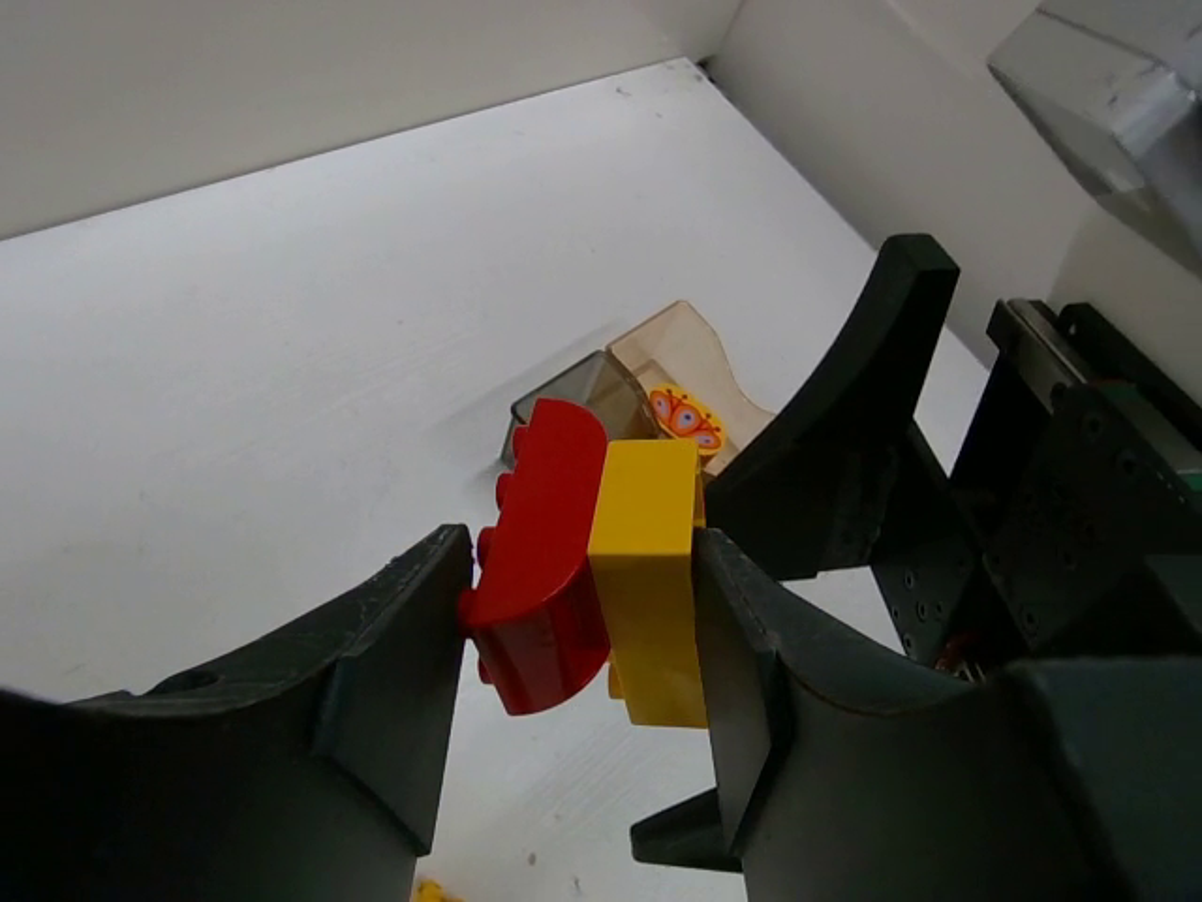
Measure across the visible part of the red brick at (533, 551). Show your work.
True size ≈ 6.3 cm
Edges: (532, 414), (535, 713)
Size in the image = √((535 - 532)² + (713 - 414)²) = 299 px
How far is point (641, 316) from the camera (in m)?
0.577
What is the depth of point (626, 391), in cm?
47.5
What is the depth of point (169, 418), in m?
0.432
